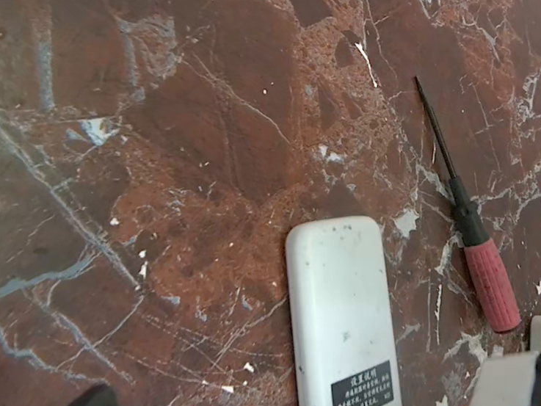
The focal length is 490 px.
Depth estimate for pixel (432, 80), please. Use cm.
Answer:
31.5 centimeters.
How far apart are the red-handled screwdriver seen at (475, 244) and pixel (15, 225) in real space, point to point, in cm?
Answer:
24.6 centimeters.
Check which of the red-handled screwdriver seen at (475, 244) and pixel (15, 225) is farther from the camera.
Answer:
The red-handled screwdriver seen at (475, 244).
